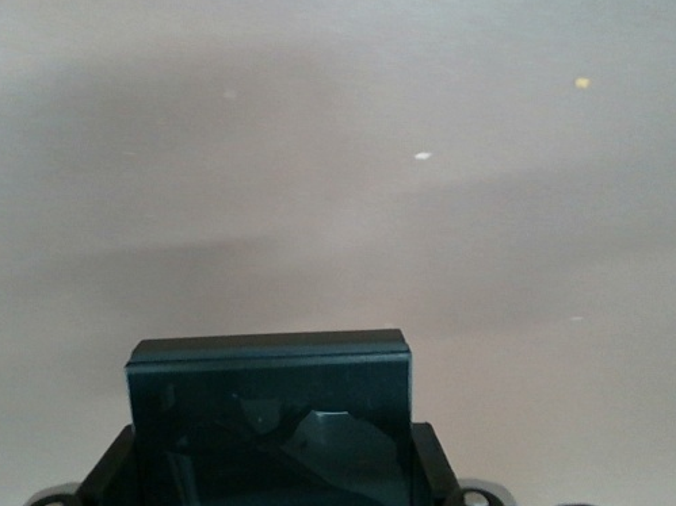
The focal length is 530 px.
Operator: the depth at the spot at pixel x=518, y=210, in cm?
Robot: The spot at pixel x=518, y=210 sits about 27.8 centimeters away.
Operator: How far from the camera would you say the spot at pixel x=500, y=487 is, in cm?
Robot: Around 32.7 centimeters.
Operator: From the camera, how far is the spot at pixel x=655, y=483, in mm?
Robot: 367 millimeters.
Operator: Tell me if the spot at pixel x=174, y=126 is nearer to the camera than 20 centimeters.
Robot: Nope.
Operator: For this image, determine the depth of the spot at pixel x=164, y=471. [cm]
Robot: I'd estimate 13.0 centimeters.
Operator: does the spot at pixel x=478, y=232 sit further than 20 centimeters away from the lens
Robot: Yep.
